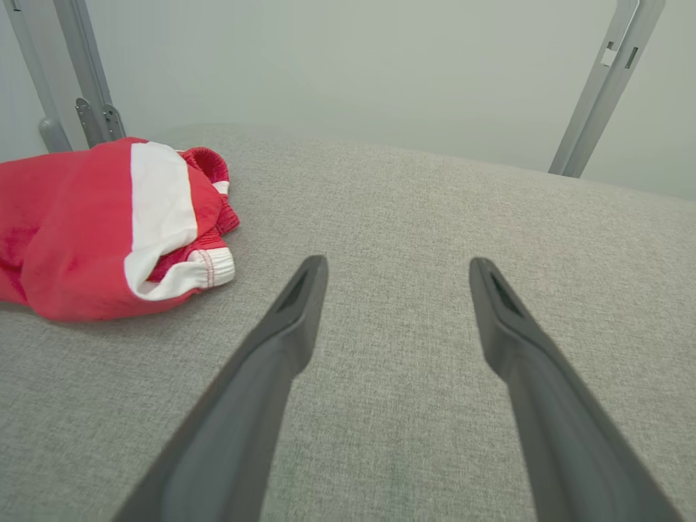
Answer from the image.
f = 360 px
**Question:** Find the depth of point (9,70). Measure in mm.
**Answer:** 617 mm.

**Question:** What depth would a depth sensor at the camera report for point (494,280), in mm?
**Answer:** 91 mm.

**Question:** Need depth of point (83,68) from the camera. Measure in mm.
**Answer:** 769 mm.

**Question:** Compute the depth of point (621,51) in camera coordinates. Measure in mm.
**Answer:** 553 mm.

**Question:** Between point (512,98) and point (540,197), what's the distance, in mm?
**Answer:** 392 mm.

